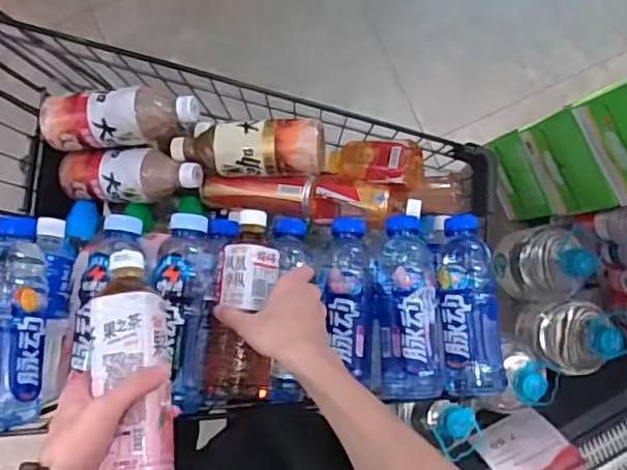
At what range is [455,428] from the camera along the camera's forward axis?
118.1 centimetres

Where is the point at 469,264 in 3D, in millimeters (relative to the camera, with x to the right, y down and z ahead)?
(188, 36, 729)

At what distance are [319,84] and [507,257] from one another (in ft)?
2.14

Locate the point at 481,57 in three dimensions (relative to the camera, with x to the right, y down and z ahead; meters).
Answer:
(0.469, -0.495, 1.687)

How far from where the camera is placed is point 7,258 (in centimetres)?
62.1

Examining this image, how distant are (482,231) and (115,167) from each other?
18.74 inches

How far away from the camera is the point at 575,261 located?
133.1 cm

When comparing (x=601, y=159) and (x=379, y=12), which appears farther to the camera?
(x=379, y=12)

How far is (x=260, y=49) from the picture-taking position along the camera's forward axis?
5.108 ft

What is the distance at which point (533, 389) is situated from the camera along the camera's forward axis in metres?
1.22

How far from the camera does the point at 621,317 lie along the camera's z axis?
131.4 cm

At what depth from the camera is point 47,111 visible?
737mm

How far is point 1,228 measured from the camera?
62.3 centimetres

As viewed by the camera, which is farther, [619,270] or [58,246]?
[619,270]

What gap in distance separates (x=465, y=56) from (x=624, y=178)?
0.70 m

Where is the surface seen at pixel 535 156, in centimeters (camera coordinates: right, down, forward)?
(50.5, -17.8, 137.5)

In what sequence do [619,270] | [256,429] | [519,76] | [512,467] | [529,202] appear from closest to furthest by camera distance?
[256,429] → [512,467] → [619,270] → [529,202] → [519,76]

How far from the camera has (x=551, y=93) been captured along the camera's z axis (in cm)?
170.6

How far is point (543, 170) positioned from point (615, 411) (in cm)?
54.2

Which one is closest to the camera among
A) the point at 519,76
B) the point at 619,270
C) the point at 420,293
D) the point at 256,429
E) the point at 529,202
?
the point at 256,429

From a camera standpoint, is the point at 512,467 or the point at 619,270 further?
the point at 619,270

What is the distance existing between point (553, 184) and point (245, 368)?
0.98 m

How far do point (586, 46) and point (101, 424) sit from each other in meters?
1.71
